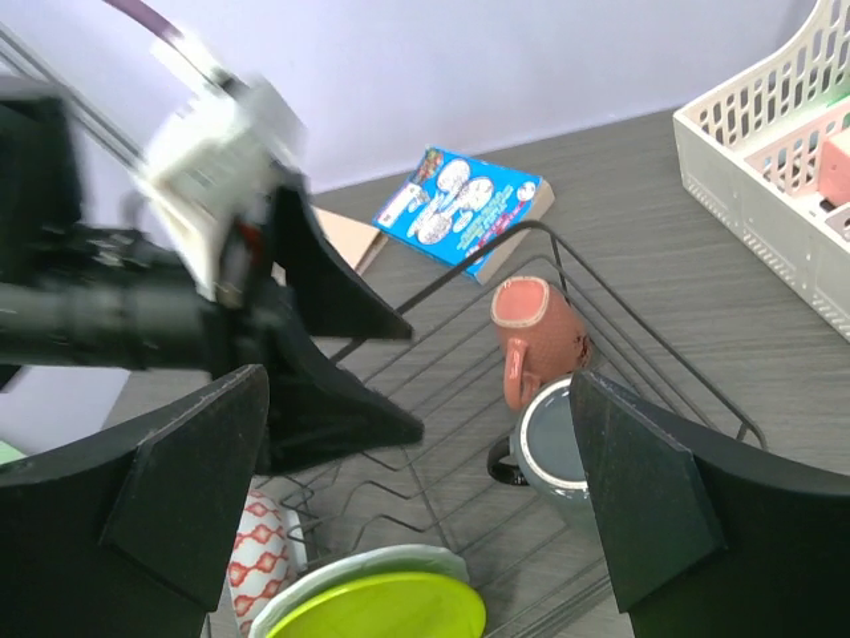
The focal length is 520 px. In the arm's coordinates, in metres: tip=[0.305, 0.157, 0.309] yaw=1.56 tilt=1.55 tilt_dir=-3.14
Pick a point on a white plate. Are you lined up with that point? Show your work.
White plate: at (426, 558)
Spot straight below the gripper: (623, 583)
Offset right in the picture ≈ -0.096 m
Offset up in the picture ≈ 0.003 m
Picture right, in the arm's axes = (cos(yaw), sin(yaw)) = (cos(1.56), sin(1.56)) = (0.011, 1.000)
Picture up, in the arm's axes = (-sin(yaw), cos(yaw)) = (-1.000, 0.011)
Move = offset right * picture right + offset up * picture up = -0.096 * (0.011, 1.000) + 0.003 * (-1.000, 0.011) = (-0.004, -0.096) m
Target = tip + move = (0.305, 0.157) + (-0.004, -0.096) = (0.301, 0.061) m
Distance to move = sqrt((-0.004)^2 + (-0.096)^2) = 0.096 m
Lined up (within 0.02 m)? 0.096 >= 0.02, so no
